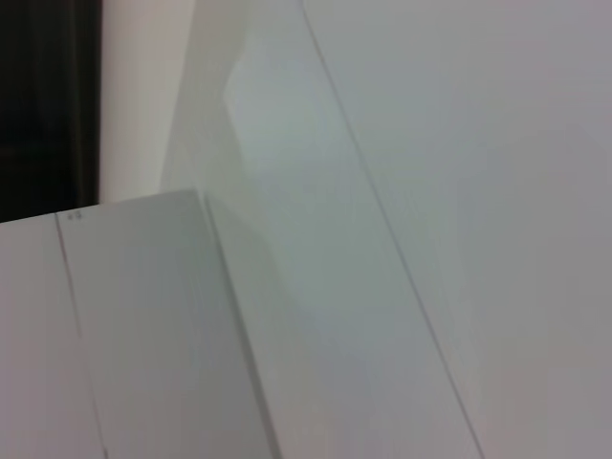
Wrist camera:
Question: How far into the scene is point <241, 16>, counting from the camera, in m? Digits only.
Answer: 1.060

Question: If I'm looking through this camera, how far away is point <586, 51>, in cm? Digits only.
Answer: 42.7

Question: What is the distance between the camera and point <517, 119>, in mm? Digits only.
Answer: 495

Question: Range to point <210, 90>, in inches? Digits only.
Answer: 51.3

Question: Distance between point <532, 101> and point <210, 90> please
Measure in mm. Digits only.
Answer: 944

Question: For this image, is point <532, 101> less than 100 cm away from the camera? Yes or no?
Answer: yes

